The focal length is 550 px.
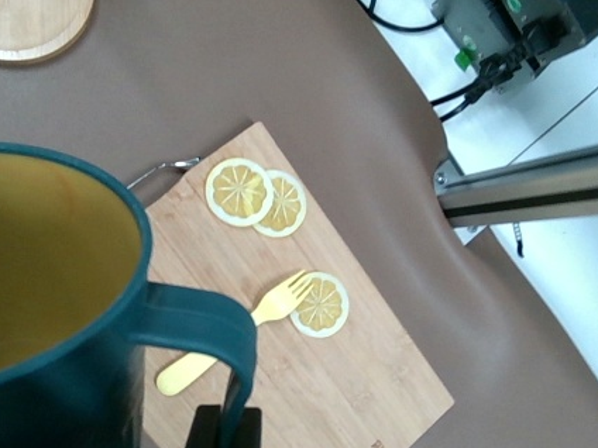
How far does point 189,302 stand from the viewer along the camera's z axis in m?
0.115

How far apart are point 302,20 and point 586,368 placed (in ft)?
1.569

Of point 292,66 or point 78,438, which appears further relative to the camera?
point 292,66

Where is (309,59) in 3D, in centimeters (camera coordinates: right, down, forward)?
(0.9, -15.3, 52.0)

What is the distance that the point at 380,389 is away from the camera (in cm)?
50.8

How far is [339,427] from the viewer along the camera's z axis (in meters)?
0.492

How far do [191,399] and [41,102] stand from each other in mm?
276

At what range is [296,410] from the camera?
1.571 feet

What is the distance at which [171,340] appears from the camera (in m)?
0.109

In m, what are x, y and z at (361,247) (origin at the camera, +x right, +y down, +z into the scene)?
(0.058, 0.022, 0.515)

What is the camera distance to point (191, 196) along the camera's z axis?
1.505ft

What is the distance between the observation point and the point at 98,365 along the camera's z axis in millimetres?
98

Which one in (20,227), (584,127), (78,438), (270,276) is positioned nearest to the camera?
(78,438)

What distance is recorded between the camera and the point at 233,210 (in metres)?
0.465

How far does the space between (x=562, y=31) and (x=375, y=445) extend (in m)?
0.407

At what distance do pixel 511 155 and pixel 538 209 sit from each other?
0.184 m

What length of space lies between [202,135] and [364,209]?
16.4cm

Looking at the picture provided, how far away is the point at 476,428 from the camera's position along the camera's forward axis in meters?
0.560

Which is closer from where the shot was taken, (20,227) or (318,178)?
(20,227)

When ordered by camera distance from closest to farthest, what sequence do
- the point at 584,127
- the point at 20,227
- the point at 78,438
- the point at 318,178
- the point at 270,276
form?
the point at 78,438
the point at 20,227
the point at 270,276
the point at 318,178
the point at 584,127

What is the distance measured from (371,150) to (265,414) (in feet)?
0.861

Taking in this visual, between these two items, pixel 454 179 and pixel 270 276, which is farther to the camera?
pixel 454 179

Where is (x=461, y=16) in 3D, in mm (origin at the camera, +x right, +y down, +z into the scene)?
(161, -206, 564)
